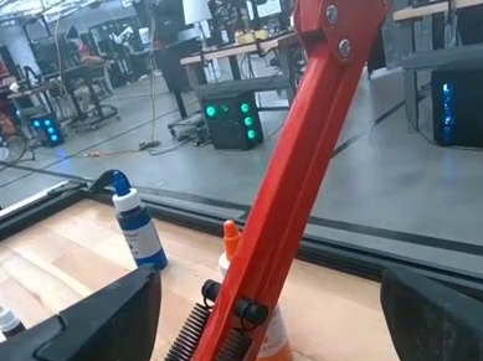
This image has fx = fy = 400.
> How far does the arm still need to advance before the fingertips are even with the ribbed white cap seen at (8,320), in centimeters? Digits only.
23.1
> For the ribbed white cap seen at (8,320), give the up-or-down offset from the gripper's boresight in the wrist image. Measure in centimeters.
16.7 down
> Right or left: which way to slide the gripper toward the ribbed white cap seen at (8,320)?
left
